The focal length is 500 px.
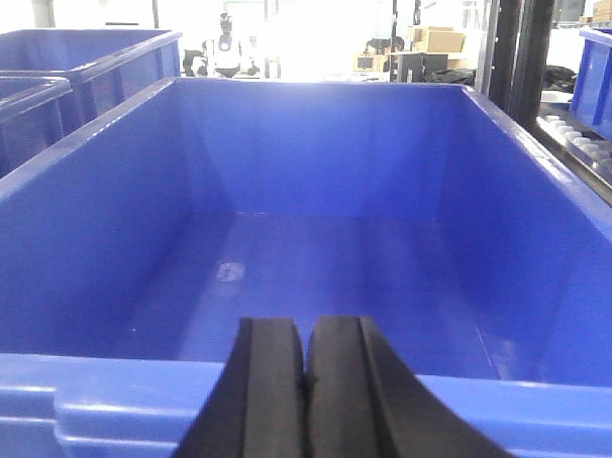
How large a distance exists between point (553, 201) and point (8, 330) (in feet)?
1.086

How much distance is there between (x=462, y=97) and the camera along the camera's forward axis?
1.756ft

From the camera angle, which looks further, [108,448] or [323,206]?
[323,206]

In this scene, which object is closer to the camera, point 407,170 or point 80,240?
point 80,240

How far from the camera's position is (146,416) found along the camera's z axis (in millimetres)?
143

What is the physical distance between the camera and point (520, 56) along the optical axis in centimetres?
83.8

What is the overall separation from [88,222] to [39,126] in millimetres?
224

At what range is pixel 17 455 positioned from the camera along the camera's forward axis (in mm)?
162

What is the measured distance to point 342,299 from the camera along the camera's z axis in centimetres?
47.2

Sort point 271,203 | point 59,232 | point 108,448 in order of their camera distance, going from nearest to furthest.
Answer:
1. point 108,448
2. point 59,232
3. point 271,203

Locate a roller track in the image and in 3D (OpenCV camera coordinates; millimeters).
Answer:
(584, 141), at (486, -153, 881)

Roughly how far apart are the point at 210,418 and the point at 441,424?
0.035 metres

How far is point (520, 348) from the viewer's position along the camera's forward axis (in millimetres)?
352

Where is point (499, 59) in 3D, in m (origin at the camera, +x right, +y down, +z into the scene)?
(0.329, -0.290, 0.851)

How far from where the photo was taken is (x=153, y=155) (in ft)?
1.623

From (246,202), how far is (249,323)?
52.2 cm

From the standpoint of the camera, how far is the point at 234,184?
2.009 feet

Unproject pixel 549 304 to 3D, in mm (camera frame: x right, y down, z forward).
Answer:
(150, 46, 312)
